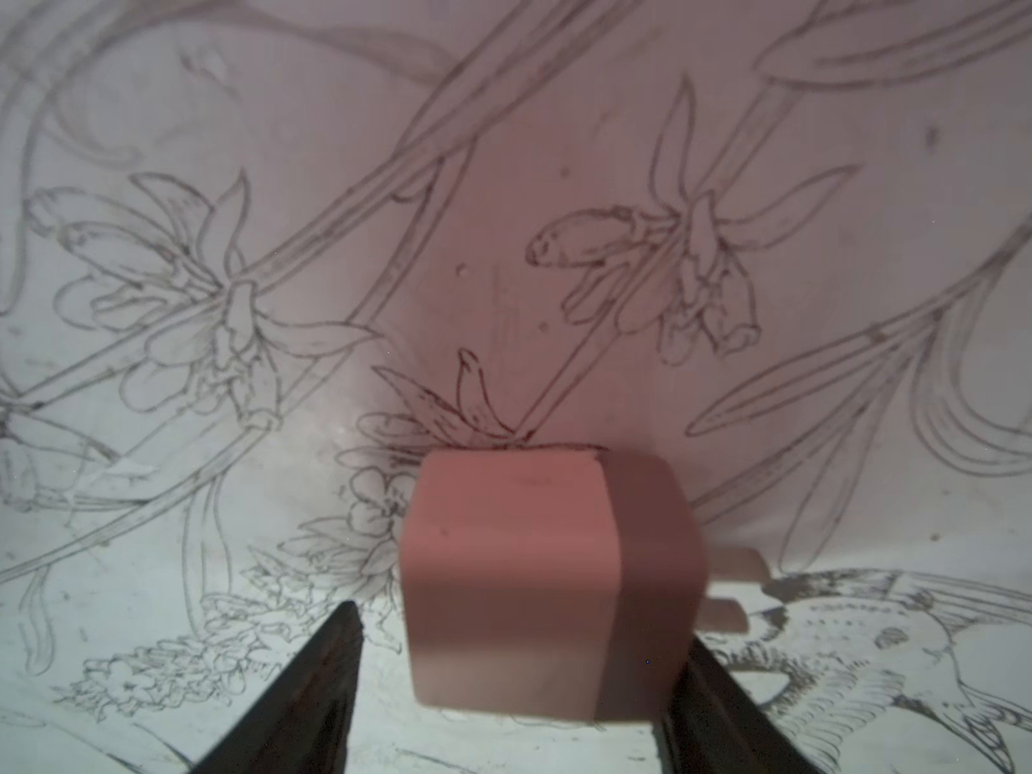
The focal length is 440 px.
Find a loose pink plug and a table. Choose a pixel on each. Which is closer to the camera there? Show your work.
Loose pink plug: pixel (536, 576), depth ≈ 6.3 cm
Table: pixel (160, 569), depth ≈ 10.1 cm
Compare the depths: 6.3 < 10.1
Closer: loose pink plug
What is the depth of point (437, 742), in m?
0.132
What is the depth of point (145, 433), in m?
0.084
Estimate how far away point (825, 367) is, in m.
0.076
